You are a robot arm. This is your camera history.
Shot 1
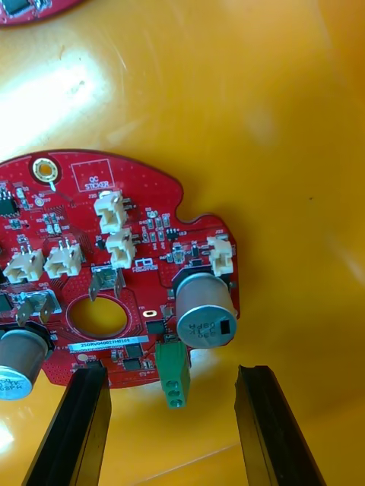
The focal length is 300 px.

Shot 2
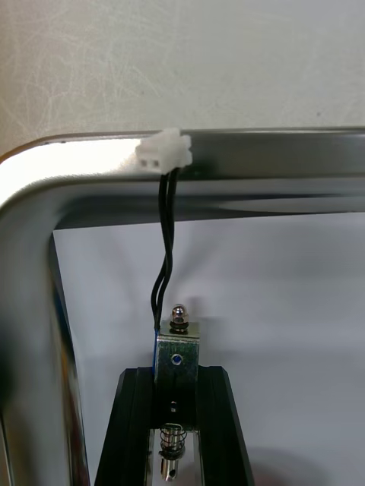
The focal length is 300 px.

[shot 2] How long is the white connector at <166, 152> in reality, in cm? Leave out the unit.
1.4
